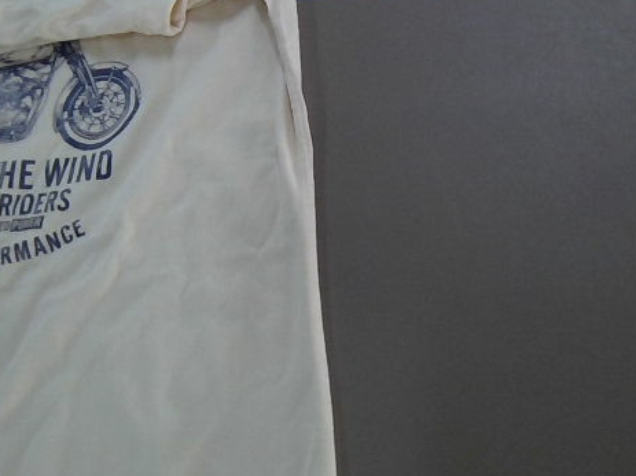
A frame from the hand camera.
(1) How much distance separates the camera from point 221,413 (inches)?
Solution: 11.1 in
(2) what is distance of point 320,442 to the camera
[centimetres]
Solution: 27.0 cm
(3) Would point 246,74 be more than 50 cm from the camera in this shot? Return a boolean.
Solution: false
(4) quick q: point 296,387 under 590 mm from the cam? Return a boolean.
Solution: true
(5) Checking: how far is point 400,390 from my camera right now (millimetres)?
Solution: 271 mm
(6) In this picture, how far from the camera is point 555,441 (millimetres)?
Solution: 250 mm
